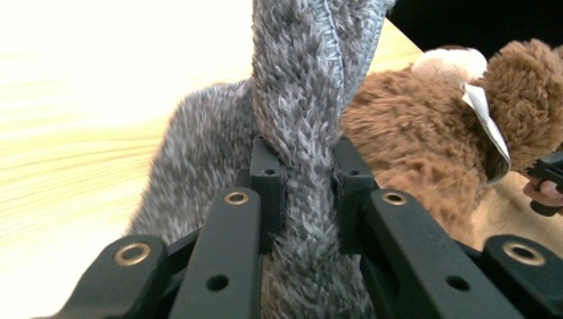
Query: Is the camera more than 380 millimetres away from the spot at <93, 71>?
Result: Nope
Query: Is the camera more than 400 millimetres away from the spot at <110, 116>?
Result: Nope
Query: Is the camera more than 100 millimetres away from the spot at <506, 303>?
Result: Nope
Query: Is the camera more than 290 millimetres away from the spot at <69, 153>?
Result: Nope
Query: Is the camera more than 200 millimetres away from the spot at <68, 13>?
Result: Yep
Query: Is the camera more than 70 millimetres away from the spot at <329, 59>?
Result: Yep
